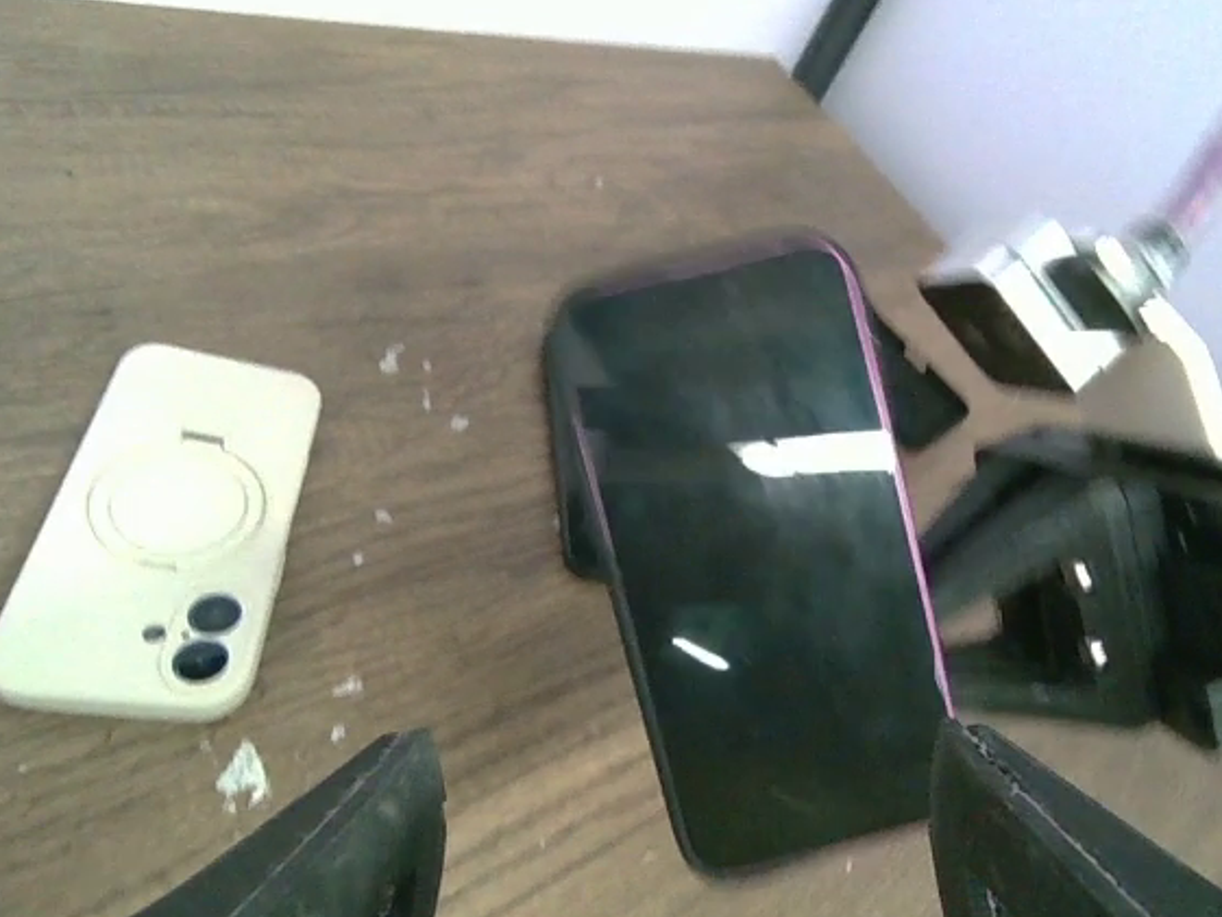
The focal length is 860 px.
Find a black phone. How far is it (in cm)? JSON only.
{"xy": [732, 484], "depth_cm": 19.8}
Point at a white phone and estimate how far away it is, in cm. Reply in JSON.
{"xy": [138, 608], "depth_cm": 28.1}
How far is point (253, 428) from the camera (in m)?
0.338
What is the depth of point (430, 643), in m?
0.328
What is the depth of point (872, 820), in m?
0.210
